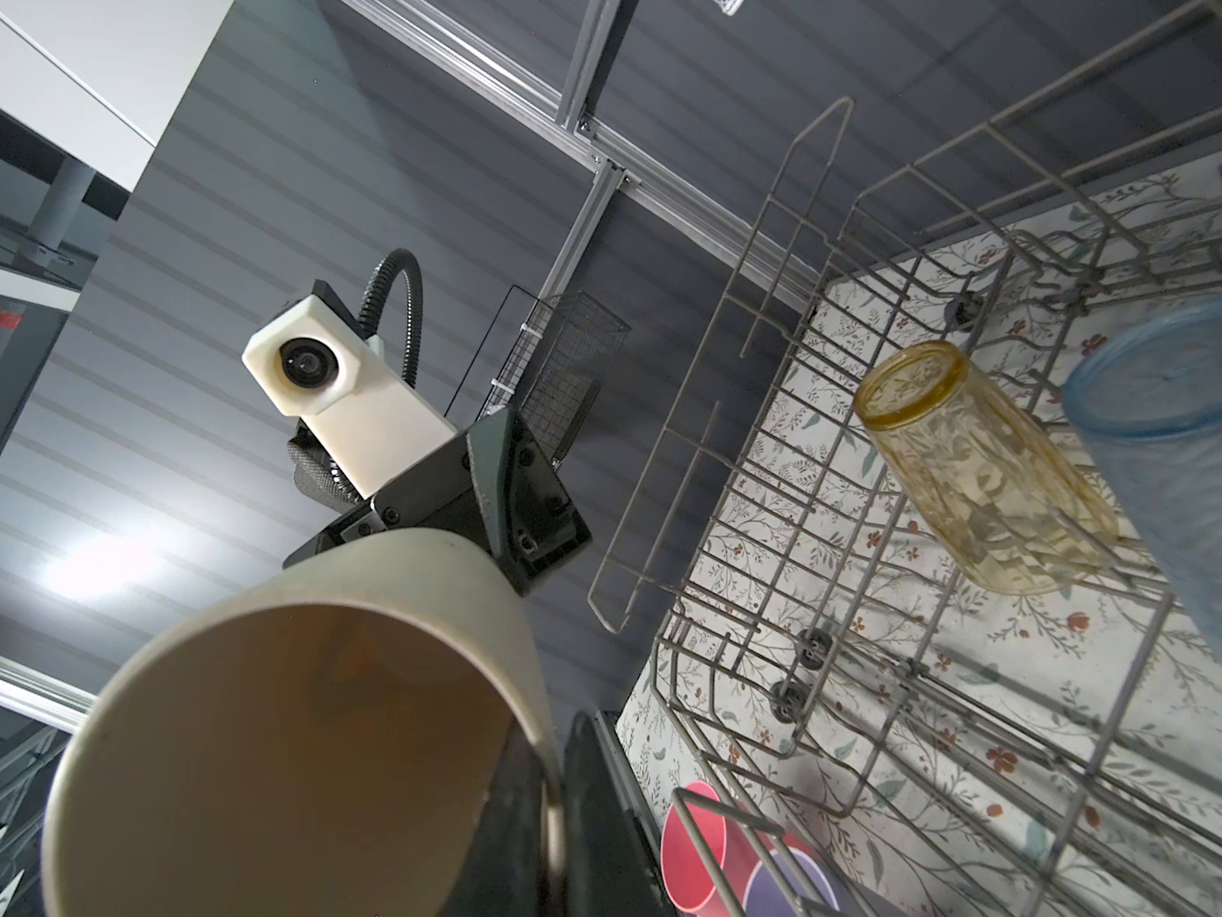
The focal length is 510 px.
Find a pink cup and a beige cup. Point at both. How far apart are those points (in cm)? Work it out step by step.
Pink cup: pixel (680, 873), depth ≈ 40.3 cm
Beige cup: pixel (273, 778), depth ≈ 11.9 cm
Gap across the image ≈ 29.0 cm
Depth gap = 40.3 - 11.9 = 28.4 cm
Straight-line distance = sqrt(gap across the image^2 + depth gap^2) = sqrt(29.0^2 + 28.4^2) = 40.6 cm
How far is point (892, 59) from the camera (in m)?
0.46
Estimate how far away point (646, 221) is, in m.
0.81
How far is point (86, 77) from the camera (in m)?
1.59
